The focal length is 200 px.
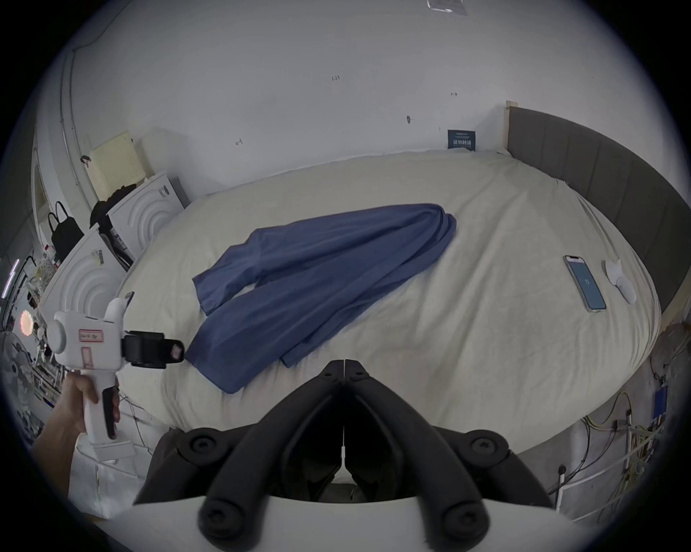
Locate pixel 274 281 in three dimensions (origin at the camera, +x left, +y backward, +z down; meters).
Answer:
(0.126, -0.349, 0.009)

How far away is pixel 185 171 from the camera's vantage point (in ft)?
3.51

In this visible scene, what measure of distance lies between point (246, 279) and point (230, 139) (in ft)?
3.72

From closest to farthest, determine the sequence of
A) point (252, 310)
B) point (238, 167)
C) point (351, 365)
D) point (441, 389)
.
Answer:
point (351, 365)
point (441, 389)
point (252, 310)
point (238, 167)

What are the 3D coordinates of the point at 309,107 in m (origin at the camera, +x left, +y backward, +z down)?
(0.190, -0.831, -0.896)

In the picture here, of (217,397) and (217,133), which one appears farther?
(217,133)

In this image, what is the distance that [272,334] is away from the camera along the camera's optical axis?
0.29 m

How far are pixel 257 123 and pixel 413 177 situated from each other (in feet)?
3.13

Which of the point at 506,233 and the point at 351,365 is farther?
the point at 506,233

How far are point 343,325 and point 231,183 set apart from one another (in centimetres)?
136.0

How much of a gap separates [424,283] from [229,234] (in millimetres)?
566

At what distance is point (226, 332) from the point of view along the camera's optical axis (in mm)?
301

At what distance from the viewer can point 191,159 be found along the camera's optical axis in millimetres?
1008

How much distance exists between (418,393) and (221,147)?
1508 mm

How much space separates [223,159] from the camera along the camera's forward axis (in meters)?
1.03

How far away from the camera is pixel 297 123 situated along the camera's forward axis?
0.90m

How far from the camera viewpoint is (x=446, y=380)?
20.8 cm

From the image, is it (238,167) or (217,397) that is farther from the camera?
(238,167)

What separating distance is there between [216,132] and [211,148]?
120 millimetres

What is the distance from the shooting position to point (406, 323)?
272 mm

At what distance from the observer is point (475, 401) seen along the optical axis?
18.0 cm

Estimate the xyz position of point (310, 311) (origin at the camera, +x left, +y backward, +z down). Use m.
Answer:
(0.053, -0.297, 0.052)

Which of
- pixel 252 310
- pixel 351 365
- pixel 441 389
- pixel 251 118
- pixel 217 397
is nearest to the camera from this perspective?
pixel 351 365
